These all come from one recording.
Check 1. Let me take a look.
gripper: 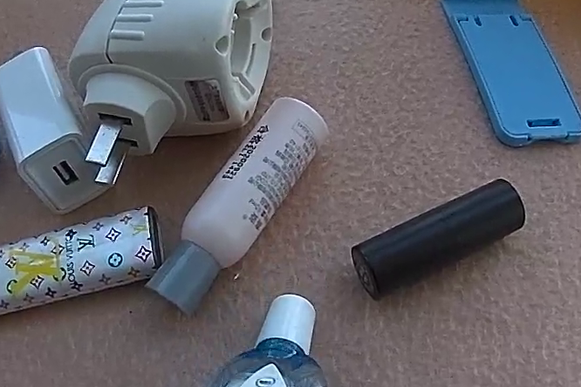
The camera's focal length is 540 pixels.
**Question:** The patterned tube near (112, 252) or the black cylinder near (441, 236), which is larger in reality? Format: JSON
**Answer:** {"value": "patterned tube"}

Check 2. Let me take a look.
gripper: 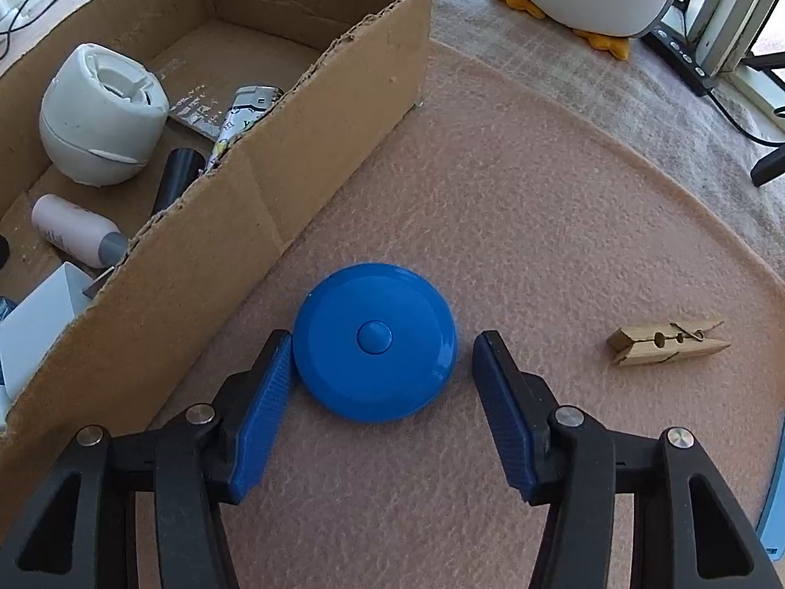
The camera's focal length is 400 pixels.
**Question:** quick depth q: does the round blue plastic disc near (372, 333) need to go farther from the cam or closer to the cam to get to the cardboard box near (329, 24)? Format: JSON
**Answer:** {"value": "farther"}

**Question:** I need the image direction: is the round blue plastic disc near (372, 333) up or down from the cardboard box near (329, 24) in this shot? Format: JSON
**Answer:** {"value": "down"}

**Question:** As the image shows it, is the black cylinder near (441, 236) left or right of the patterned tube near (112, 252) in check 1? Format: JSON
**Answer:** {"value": "right"}

